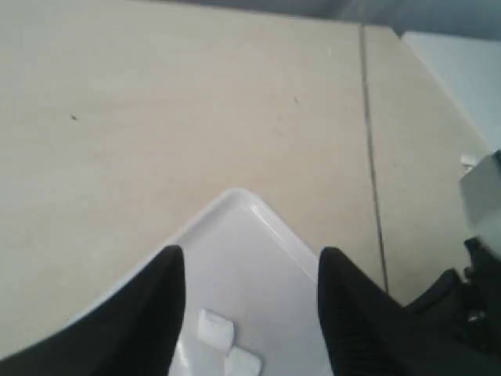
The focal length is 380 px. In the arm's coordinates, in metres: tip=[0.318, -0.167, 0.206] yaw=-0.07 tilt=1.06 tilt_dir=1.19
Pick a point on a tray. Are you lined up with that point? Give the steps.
Tray: pixel (234, 206)
Where the gripper would land if lowered straight down: (100, 374)
Gap right in the picture ~ 0.103 m
Gap up in the picture ~ 0.168 m
Picture right, in the arm's axes = (cos(yaw), sin(yaw)) = (cos(-0.07), sin(-0.07)) = (0.998, -0.070)
Picture up, in the arm's axes = (-sin(yaw), cos(yaw)) = (0.070, 0.998)
Move = gap right * picture right + gap up * picture up = 0.103 * (0.998, -0.070) + 0.168 * (0.070, 0.998) = (0.115, 0.160) m
Target = tip + move = (0.318, -0.167) + (0.115, 0.160) = (0.433, -0.007) m
Distance to move = sqrt(0.115**2 + 0.160**2) = 0.197 m
Lined up (within 0.02 m)? 0.197 >= 0.02, so no
